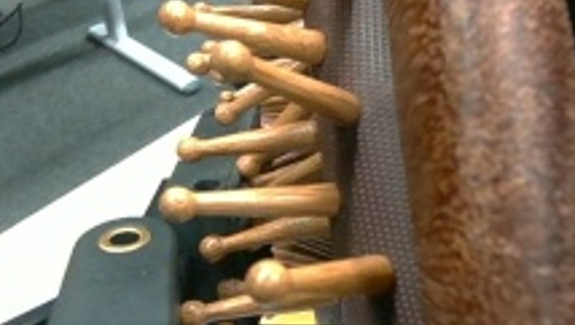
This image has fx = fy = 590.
Distance from camera to the point at <33, 57> minus distance to the point at <68, 175>: what is it? Give it in metres. A rough figure will do. Use a full sentence.
The difference in camera distance, the point at <33, 57> minus the point at <68, 175>, is 0.4 m.
Along the viewing direction, how far away is the point at <92, 141>? Give it in metres. A rough figure will do. Use a full sentence.
The point at <92, 141> has a depth from the camera of 1.6 m.
Let me know the depth of the point at <138, 111>. Give it in metres. A rough figure will do. Use a full sentence.
From where the picture was taken, the point at <138, 111> is about 1.7 m away.
depth of the point at <47, 175>
Give it in metres. A rough figure will do. Use a full sentence.
The estimated depth of the point at <47, 175> from the camera is 1.5 m.
Which is the more faraway one, the wooden pins at <253, 205> or the point at <38, 138>? Use a full sentence.
Of the wooden pins at <253, 205> and the point at <38, 138>, the one sitting further away is the point at <38, 138>.
Could you estimate how far the point at <272, 55> is from the camera? Give it in metres. A rough figure will do. Use a full sentence.
From where the picture was taken, the point at <272, 55> is about 0.1 m away.
